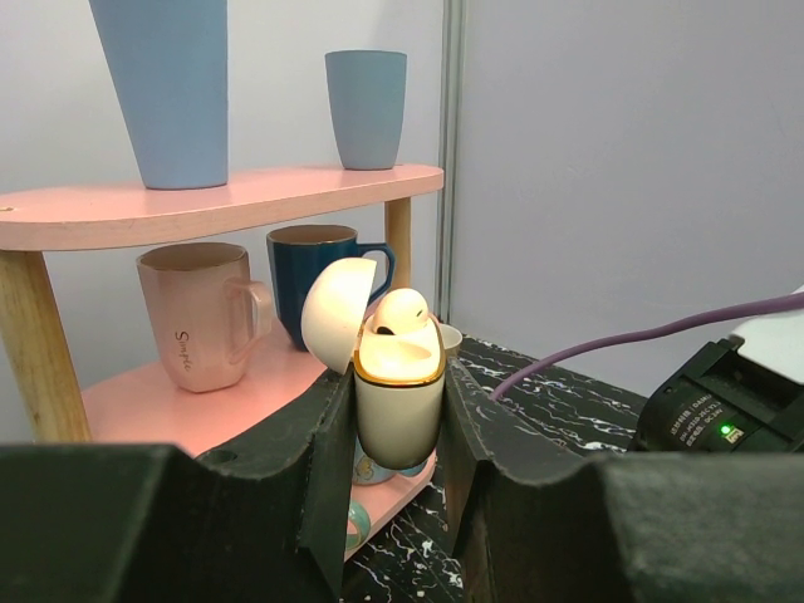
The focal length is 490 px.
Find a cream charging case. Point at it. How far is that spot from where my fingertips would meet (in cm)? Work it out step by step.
Where the fingertips would meet: at (397, 369), depth ≈ 14.9 cm
Cream charging case: at (397, 367), depth ≈ 11.5 cm
Ahead = object depth − fingertip depth = 11.5 − 14.9 = -3.4 cm
Right of the fingertips ≈ 0.0 cm
Down from the fingertips ≈ -0.5 cm
Straight-line distance = √(ahead² + right² + down²) = √((-3.4)² + 0.0² + (-0.5)²) = 3.4 cm
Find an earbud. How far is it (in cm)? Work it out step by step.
Position in the image: (403, 313)
Opposite edges: (375, 315), (427, 307)
Apparent size = √((427 − 375)² + (315 − 307)²) = 53 px
Actual size ≈ 1.4 cm
Distance from the camera = focal length × actual size / apparent size = 490 × 1.4 / 53 = 12.9 cm
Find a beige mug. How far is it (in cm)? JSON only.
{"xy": [202, 294], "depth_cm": 36.2}
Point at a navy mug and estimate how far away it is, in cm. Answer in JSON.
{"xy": [303, 250], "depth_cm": 43.3}
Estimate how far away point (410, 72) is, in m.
0.870
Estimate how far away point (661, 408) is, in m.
0.251
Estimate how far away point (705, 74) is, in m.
0.669
